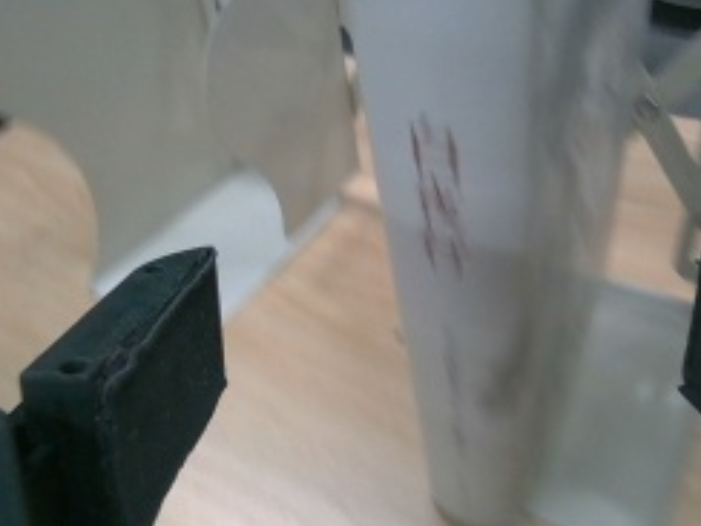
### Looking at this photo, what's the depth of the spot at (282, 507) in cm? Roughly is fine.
26

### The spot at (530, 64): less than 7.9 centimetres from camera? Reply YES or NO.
NO

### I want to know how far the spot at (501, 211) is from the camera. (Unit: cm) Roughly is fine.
14

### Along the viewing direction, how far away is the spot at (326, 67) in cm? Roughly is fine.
32

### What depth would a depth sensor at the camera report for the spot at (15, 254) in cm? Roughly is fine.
41

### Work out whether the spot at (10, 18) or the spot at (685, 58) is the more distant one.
spot at (10, 18)

